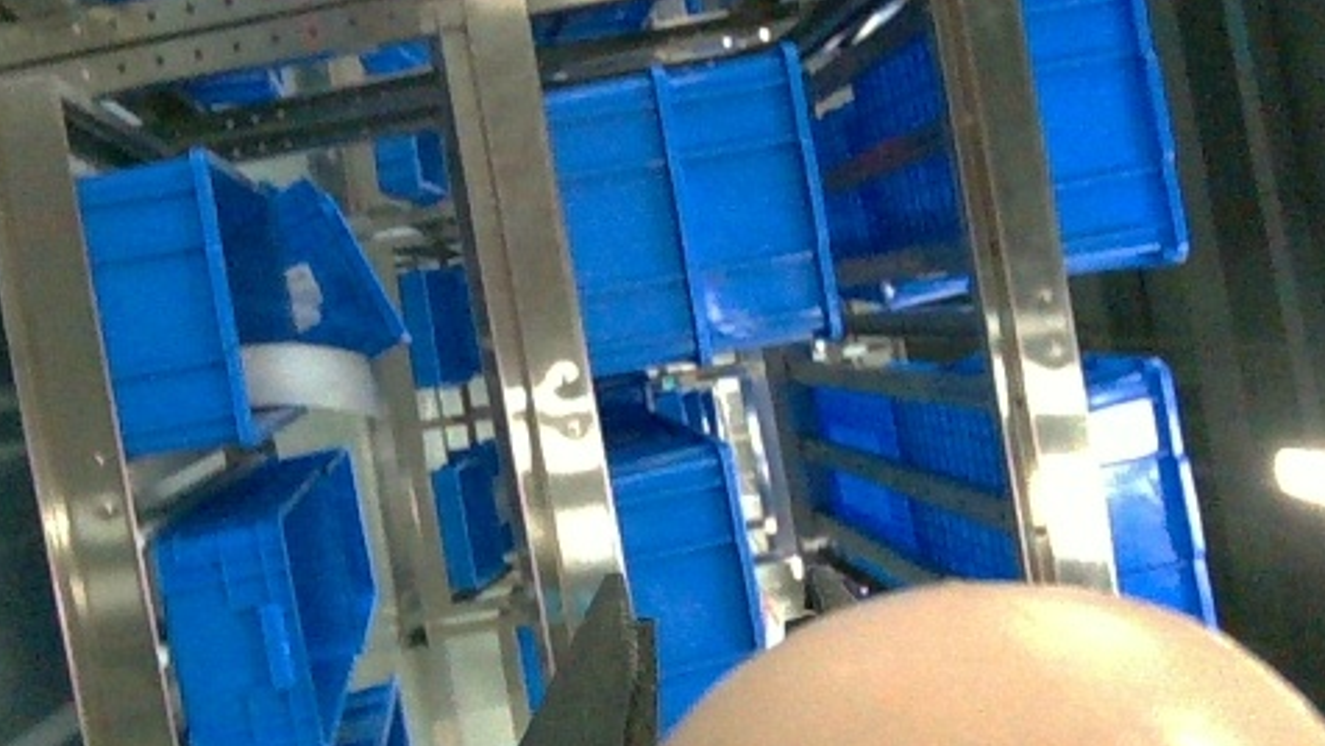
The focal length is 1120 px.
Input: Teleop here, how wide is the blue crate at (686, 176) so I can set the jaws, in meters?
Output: Approx. 0.298 meters
